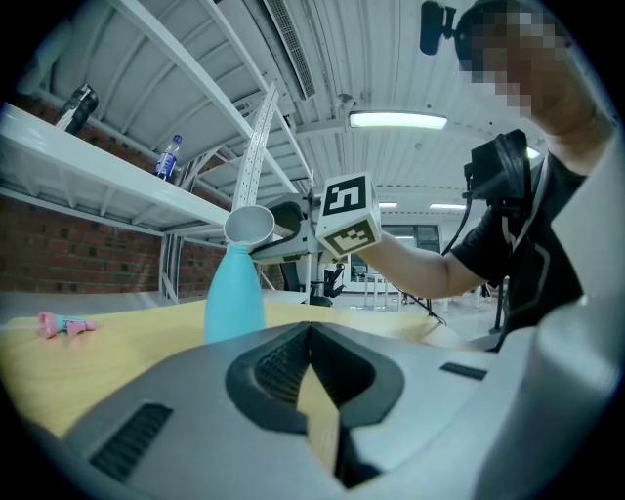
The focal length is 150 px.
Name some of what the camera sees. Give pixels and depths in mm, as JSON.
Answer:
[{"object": "container", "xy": [234, 299], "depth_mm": 153}, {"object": "cup", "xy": [251, 224], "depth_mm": 233}]

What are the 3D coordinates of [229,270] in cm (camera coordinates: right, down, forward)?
(-9.6, 2.3, 15.7)

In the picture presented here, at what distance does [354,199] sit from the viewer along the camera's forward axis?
157mm

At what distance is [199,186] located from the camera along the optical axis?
865 millimetres

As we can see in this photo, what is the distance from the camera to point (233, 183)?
938 millimetres

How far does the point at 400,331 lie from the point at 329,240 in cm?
23.9

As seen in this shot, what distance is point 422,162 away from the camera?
224.0 centimetres

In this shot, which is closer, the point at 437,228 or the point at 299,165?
the point at 299,165

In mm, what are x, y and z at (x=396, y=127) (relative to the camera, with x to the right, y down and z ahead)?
(1089, -1593, 1426)

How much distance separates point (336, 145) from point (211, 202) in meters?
2.158

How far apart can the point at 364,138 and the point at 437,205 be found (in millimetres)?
3260

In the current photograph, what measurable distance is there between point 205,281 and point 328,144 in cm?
256.2

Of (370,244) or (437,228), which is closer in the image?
(370,244)

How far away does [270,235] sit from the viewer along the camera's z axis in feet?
0.692

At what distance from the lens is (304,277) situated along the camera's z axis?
2.253 m

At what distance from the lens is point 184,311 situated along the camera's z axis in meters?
0.250

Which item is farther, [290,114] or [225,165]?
[290,114]

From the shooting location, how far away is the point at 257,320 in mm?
170
